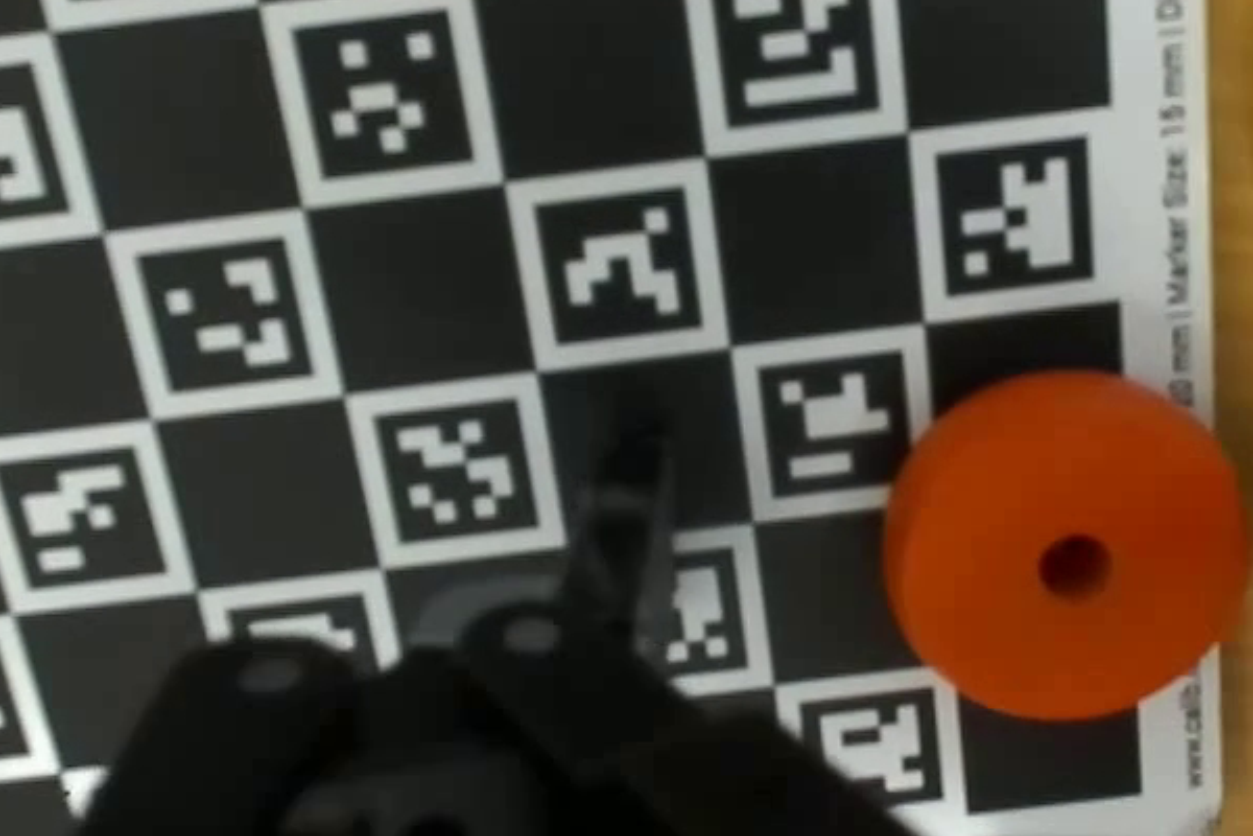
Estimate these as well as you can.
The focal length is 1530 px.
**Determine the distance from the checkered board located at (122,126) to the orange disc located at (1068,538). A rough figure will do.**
Looks like 4 in.

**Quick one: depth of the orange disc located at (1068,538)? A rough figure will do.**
The orange disc located at (1068,538) sits about 6 in away.

